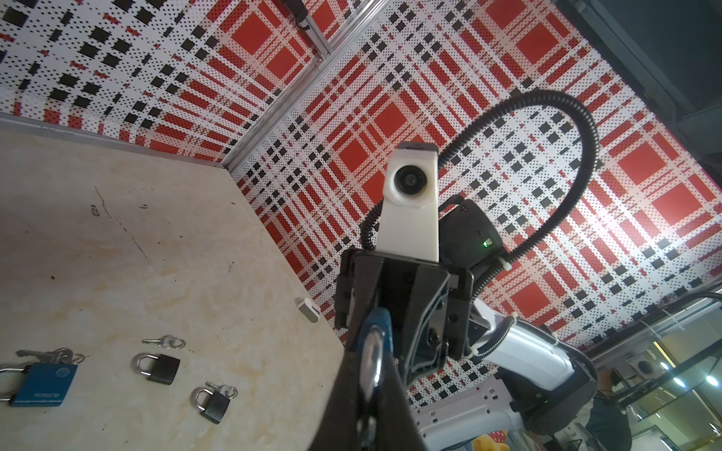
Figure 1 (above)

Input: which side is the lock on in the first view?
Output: Left
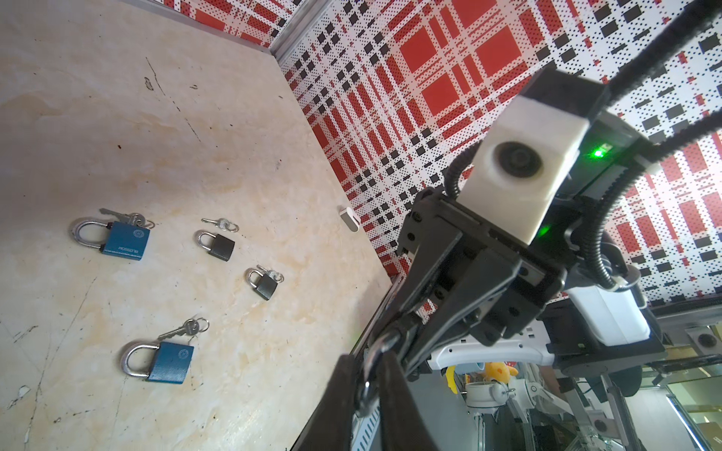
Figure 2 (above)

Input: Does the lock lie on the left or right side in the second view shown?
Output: Left
